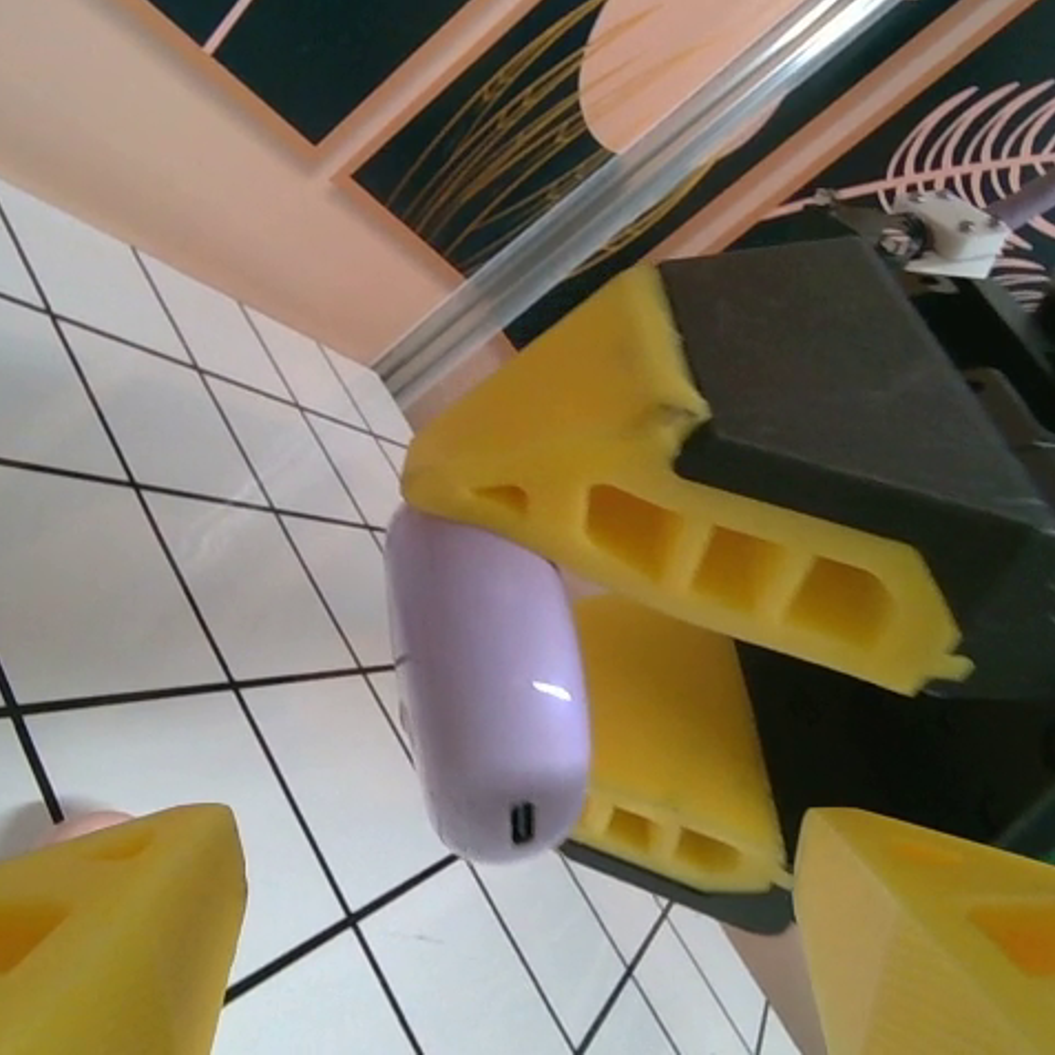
Question: Range to the lilac charging case in inches?
Answer: 3.8 inches

Question: Planning a pinch grasp on the lilac charging case: how wide is it in inches?
Answer: 0.8 inches

Question: how long is the thing, the lilac charging case
[inches]
Answer: 1.5 inches

